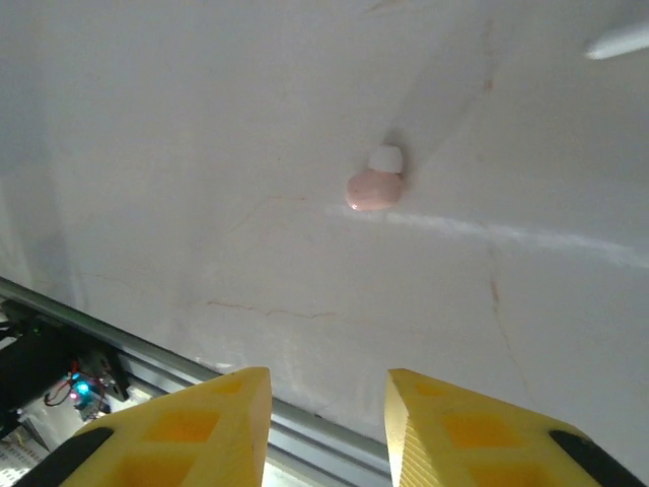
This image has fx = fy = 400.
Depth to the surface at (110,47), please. Roughly 0.193 m.
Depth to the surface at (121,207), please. Roughly 0.253 m.
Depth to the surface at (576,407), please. Roughly 0.156 m.
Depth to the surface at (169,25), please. Roughly 0.170 m.
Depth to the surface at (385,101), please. Roughly 0.139 m.
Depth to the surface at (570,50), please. Roughly 0.107 m.
